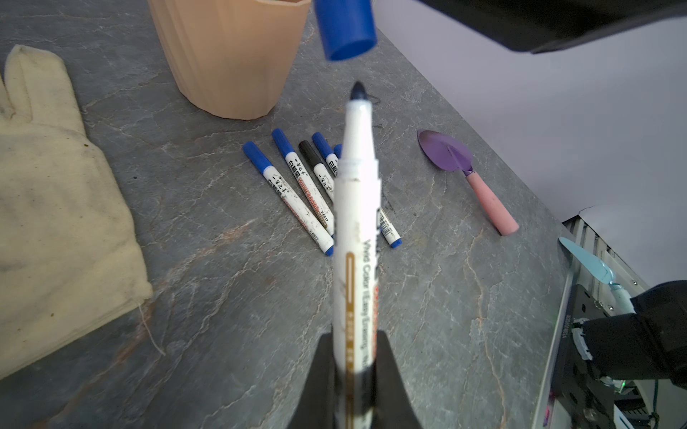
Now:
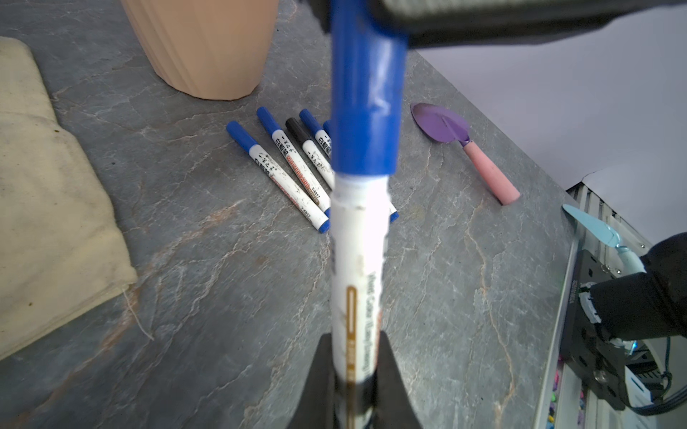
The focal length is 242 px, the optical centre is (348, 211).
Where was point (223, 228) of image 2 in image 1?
[235, 247]
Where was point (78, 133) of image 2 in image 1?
[104, 146]
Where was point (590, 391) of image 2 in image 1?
[579, 427]
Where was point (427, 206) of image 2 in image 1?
[429, 233]
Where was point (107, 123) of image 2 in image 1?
[132, 137]
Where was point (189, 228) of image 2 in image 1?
[202, 246]
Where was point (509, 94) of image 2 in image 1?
[512, 126]
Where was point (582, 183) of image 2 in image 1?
[578, 217]
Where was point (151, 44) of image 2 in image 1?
[180, 67]
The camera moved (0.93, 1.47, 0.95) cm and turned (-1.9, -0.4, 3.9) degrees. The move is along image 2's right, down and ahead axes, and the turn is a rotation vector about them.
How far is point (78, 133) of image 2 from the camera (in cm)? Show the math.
Match in image 1: (104, 146)
Lens distortion: small
With the camera's turn undone = (104, 146) rotated by (1.9, 0.4, -3.9) degrees = (101, 155)
Disparity in x = 101 - 78 = 23 px
Pixels from centre = 101 - 348 = -247 px
Depth = (focal length * move right - pixels from centre * move ahead) / disparity = (242 * 0.93 - (-247) * 0.95) / 23 = (225.06 - (-234.65)) / 23 = 459.71 / 23 = 20.0 cm
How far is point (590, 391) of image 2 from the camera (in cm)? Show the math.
Match in image 1: (579, 427)
Lens distortion: small, but non-square pixels can throw off triangulation
Depth by eye ~ 24.9 cm
